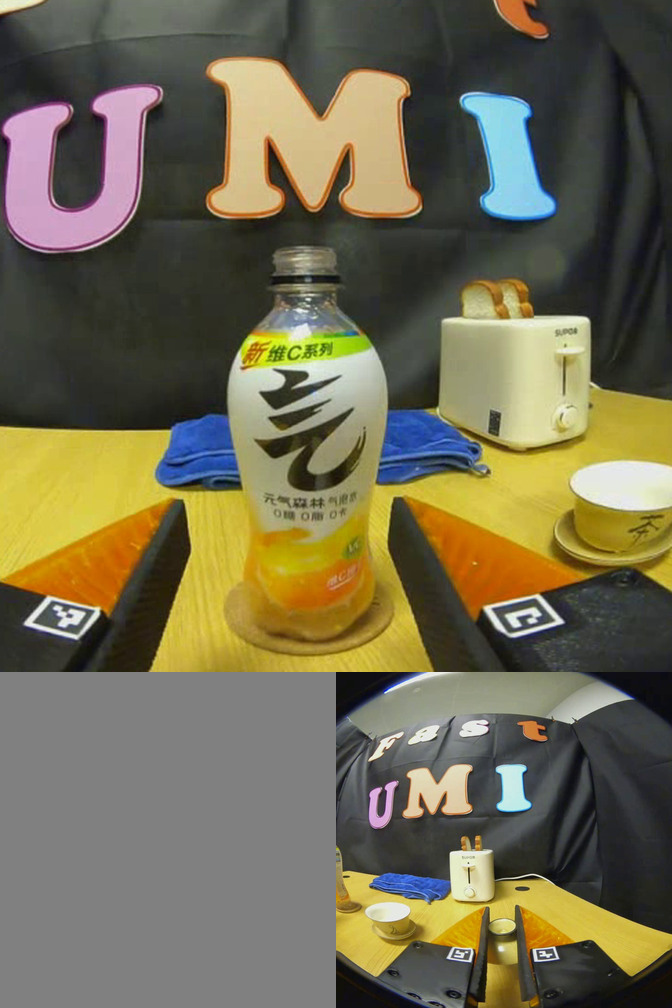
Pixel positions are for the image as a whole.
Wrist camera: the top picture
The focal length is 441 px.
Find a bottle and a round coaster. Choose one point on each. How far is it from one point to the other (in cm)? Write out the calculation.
Bottle: at (305, 457), depth: about 13.9 cm
Round coaster: at (310, 646), depth: about 15.4 cm
Difference in the image plane: about 12.5 cm
Depth difference = 15.4 - 13.9 = 1.5 cm
Total distance = sqrt(difference in the image plane^2 + depth difference^2) = sqrt(12.5^2 + 1.5^2) = 12.6 cm
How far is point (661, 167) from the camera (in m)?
0.816
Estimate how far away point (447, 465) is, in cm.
41.3
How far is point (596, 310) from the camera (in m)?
0.812
